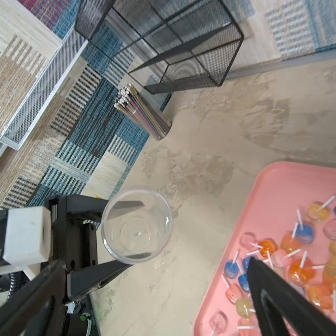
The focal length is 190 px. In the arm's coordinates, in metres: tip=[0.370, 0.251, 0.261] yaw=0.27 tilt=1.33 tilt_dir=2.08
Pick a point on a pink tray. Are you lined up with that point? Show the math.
Pink tray: pixel (300, 184)
Spot straight below the gripper: (306, 325)
Gap right in the image ≈ 0.069 m (as if seen from straight overhead; perspective puts the point's pixel left of the landing spot)
Gap up in the image ≈ 0.154 m
Image right, in the arm's axes = (cos(yaw), sin(yaw)) = (cos(0.27), sin(0.27)) = (0.964, 0.267)
Image up, in the arm's axes = (-sin(yaw), cos(yaw)) = (-0.267, 0.964)
Move = gap right × image right + gap up × image up = 0.069 × (0.964, 0.267) + 0.154 × (-0.267, 0.964) = (0.025, 0.167) m
Goal = tip + move = (0.370, 0.251) + (0.025, 0.167) = (0.395, 0.418) m
Distance to move = √(0.025² + 0.167²) = 0.169 m
Lined up (within 0.02 m)? 0.169 ≥ 0.02, so no
